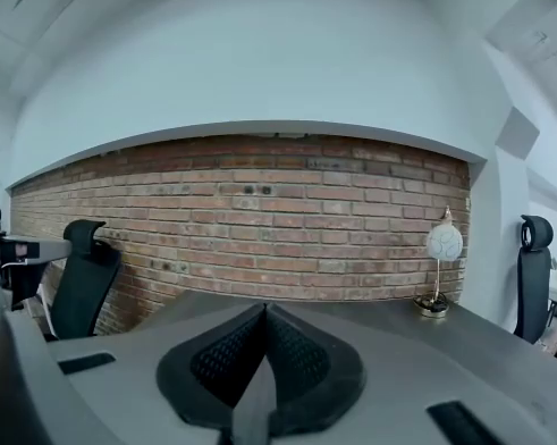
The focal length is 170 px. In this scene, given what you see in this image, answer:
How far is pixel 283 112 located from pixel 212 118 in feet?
0.82

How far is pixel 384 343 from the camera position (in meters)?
0.38

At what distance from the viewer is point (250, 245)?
0.67m

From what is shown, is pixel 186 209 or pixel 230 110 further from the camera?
pixel 186 209

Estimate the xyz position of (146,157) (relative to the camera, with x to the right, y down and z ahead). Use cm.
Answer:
(-64.5, -32.6, 68.7)

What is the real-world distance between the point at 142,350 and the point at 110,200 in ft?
2.78

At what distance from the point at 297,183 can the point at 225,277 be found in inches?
19.10

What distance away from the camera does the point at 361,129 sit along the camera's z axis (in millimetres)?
547

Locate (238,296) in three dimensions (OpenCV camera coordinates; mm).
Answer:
(-162, 308, 665)

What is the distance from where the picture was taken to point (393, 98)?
0.51 m

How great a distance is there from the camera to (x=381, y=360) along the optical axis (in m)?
0.32

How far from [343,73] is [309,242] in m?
0.67

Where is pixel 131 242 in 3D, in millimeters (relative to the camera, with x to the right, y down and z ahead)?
(-742, 100, 696)

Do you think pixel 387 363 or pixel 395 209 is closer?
pixel 387 363

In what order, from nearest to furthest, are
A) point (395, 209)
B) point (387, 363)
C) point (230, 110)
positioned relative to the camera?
1. point (387, 363)
2. point (230, 110)
3. point (395, 209)

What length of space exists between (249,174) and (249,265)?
36.6 centimetres

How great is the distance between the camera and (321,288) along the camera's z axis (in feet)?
2.17

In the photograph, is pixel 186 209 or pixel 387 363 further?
pixel 186 209

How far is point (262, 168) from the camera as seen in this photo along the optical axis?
66.7cm

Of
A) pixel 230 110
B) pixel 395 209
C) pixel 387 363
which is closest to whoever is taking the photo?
pixel 387 363

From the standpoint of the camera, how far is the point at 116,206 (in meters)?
0.70

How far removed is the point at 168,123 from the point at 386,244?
3.288 ft

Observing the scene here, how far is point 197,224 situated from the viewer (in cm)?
68.0
